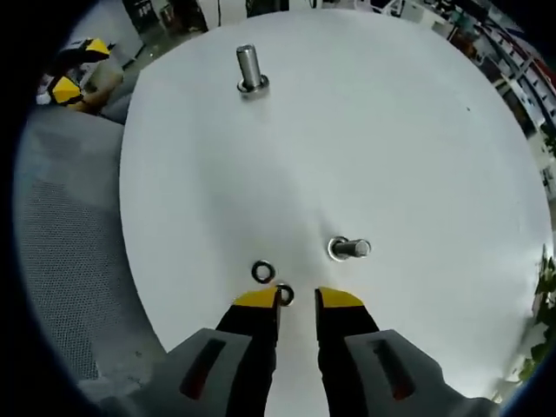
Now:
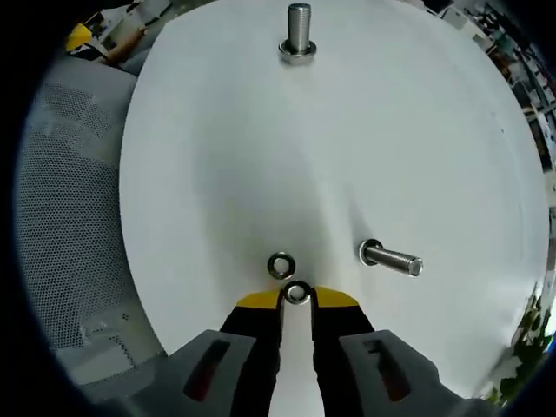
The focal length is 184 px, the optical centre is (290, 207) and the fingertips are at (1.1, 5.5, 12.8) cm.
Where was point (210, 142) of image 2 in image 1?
[192, 174]
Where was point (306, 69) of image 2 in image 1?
[264, 101]
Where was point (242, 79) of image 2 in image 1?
[211, 119]
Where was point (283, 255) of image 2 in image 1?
[264, 262]
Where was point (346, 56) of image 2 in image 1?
[298, 80]
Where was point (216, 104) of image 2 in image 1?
[193, 143]
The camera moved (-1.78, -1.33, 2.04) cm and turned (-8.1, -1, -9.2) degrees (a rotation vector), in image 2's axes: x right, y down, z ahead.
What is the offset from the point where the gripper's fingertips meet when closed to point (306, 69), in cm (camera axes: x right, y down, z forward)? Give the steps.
In image 1: (264, 101)
Lens distortion: too large to triangulate
Depth ≈ 14.0 cm
Right of the camera ≈ 1.5 cm
Down from the camera ≈ -13.3 cm
From the fingertips = (right, down, depth) - fingertips = (1.5, -13.3, 14.0) - (1.1, 5.5, 12.8) = (0.4, -18.8, 1.2) cm
Would closing now pinch that exact spot? no
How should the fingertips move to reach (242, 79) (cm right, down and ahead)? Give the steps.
In image 1: (211, 119)
Lens distortion: too large to triangulate
Depth ≈ 14.0 cm
Right of the camera ≈ -4.5 cm
Down from the camera ≈ -12.3 cm
From the fingertips = (right, down, depth) - fingertips = (-4.5, -12.3, 14.0) - (1.1, 5.5, 12.8) = (-5.6, -17.8, 1.2) cm
Would closing now pinch that exact spot? no
